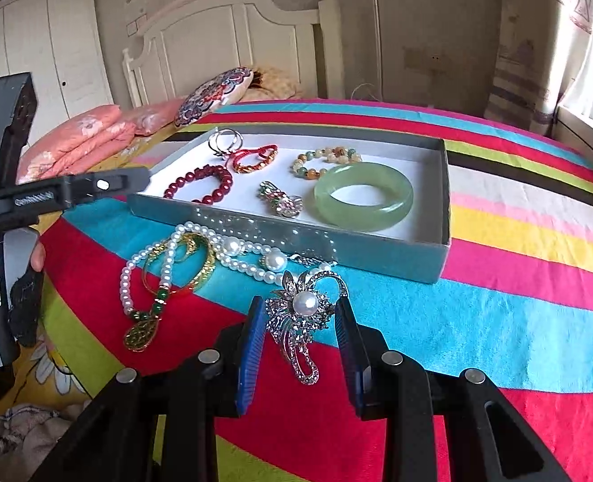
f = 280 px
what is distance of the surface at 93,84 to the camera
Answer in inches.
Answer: around 60.1 in
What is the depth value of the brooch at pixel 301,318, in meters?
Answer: around 0.114 m
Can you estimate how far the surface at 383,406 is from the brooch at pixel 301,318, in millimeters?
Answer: around 56 mm
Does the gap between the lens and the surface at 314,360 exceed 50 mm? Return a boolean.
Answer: true
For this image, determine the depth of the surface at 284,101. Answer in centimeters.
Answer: around 55.8 cm
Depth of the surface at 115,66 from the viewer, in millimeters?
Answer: around 1505 mm
